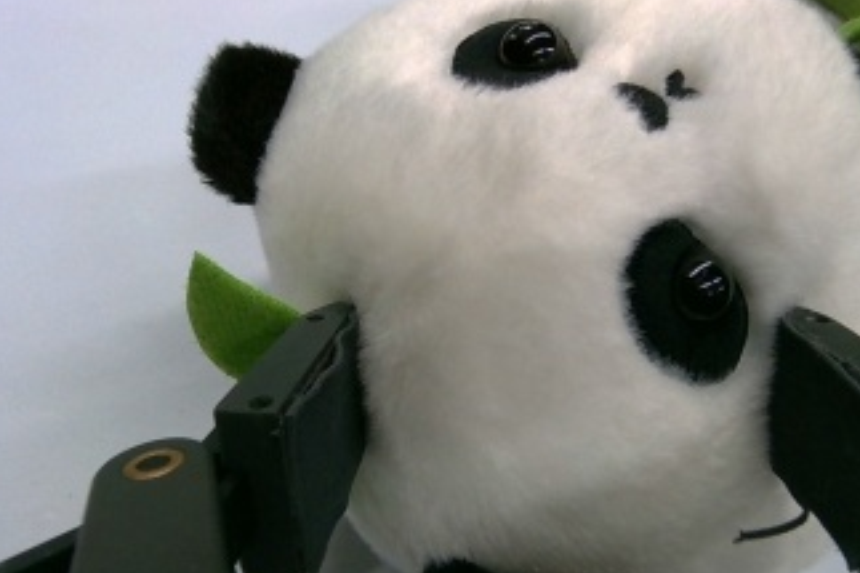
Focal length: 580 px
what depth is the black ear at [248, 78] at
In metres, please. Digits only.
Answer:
0.094
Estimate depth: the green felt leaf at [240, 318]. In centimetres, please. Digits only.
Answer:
9.7
